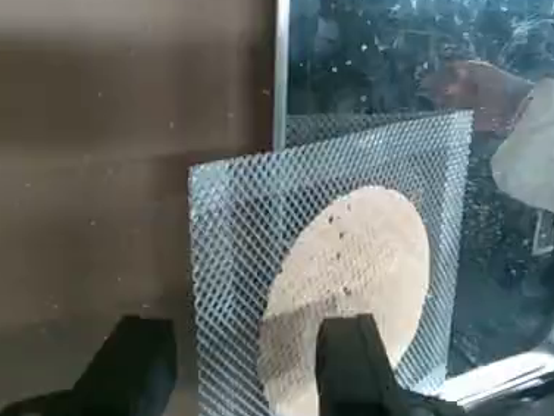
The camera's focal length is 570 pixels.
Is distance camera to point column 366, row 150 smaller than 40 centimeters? Yes
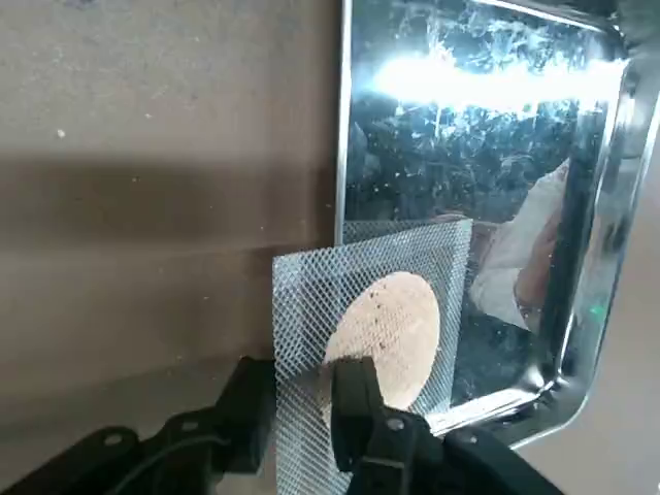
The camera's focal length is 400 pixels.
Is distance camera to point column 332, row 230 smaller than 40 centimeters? Yes
